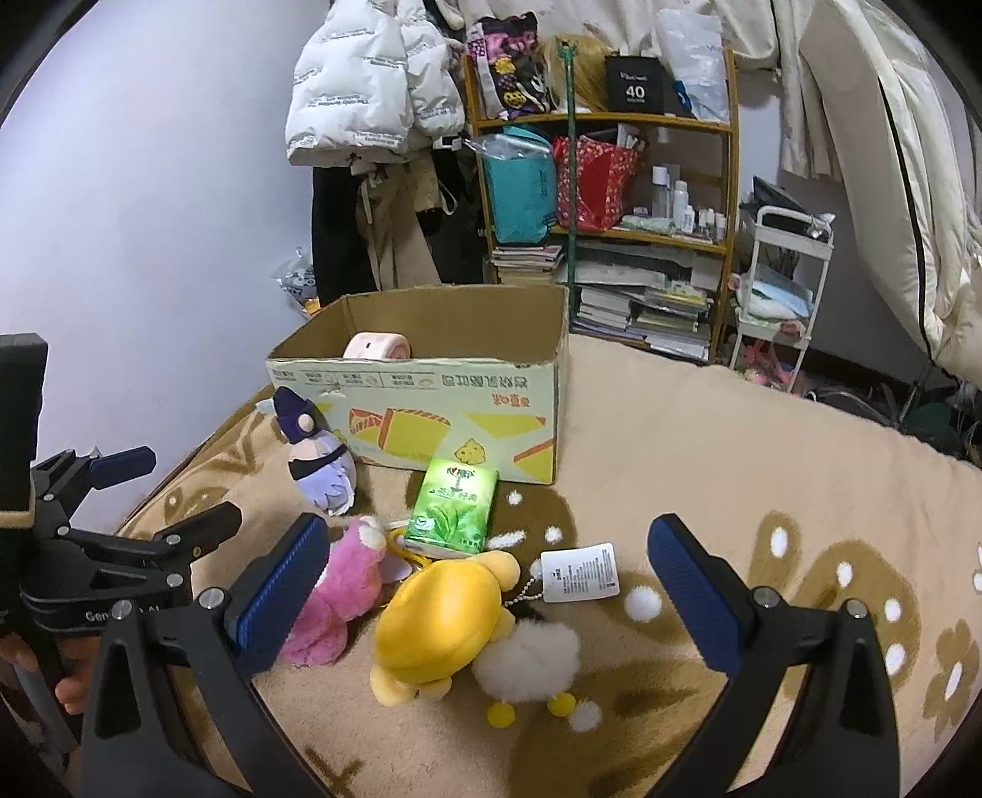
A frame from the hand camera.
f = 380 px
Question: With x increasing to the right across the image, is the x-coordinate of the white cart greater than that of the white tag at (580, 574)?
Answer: yes

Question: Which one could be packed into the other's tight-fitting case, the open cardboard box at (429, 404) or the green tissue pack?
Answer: the green tissue pack

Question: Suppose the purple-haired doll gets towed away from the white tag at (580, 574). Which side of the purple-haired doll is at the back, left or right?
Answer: right

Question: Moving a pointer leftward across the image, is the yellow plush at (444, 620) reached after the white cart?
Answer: yes

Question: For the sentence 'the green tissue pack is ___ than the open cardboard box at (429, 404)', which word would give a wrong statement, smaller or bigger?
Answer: bigger

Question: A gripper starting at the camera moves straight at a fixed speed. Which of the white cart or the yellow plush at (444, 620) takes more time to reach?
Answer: the white cart

